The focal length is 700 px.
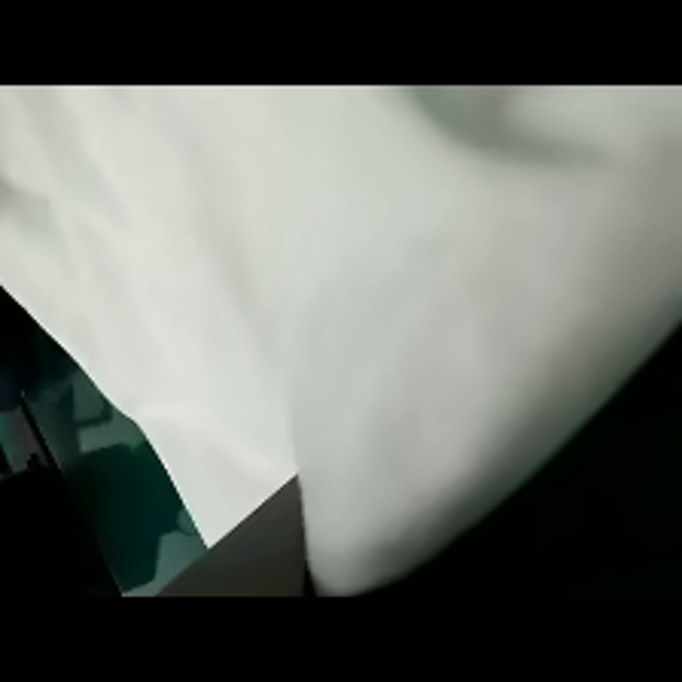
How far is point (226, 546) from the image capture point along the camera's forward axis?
12.0 cm

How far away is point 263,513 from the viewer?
135 mm

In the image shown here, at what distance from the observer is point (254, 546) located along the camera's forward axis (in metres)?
0.120

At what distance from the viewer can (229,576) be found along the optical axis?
108 millimetres

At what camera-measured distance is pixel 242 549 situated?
11.8cm

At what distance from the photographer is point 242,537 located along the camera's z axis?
123 mm
